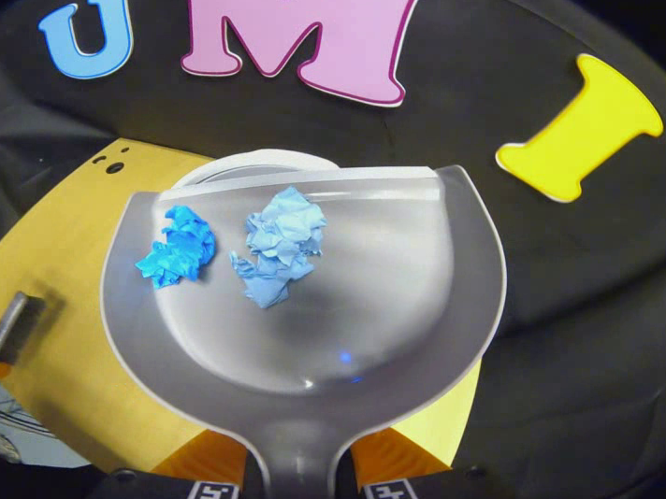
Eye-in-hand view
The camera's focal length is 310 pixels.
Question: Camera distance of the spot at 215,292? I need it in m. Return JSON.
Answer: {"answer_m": 0.15}

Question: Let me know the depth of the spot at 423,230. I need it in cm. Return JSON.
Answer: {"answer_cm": 16}

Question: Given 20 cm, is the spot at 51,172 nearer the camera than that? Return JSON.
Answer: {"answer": false}

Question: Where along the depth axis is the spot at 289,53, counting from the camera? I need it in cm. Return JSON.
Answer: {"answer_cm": 33}

